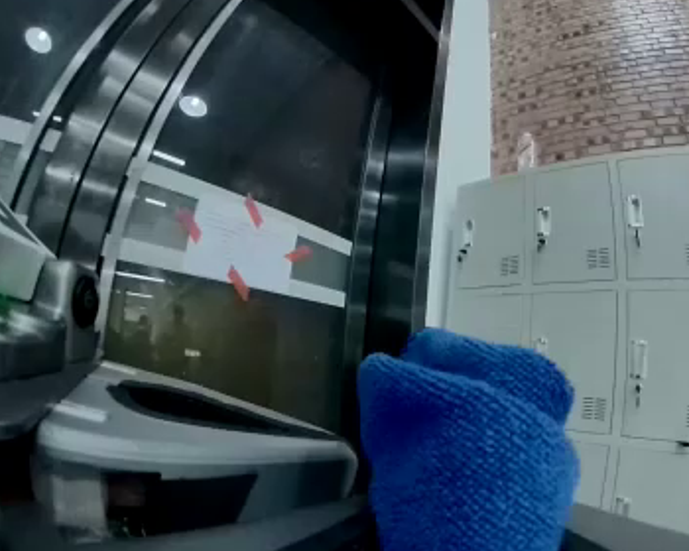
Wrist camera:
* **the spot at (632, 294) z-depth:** 559 millimetres
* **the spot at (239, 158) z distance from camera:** 970 millimetres
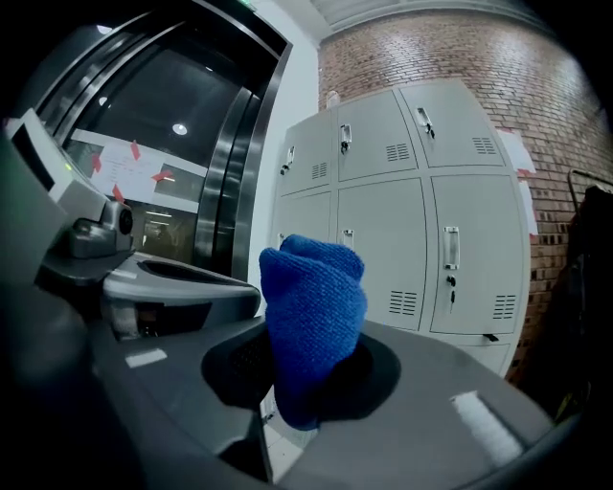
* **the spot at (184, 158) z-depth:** 526 millimetres
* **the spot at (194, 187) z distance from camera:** 581 millimetres
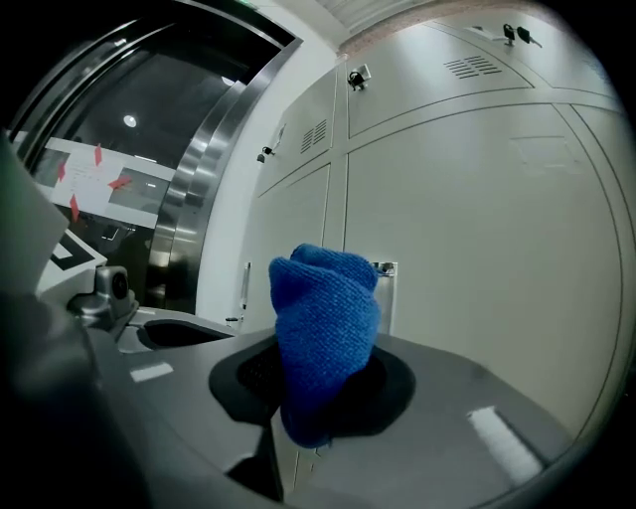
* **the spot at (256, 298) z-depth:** 275 millimetres
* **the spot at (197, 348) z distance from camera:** 52 millimetres
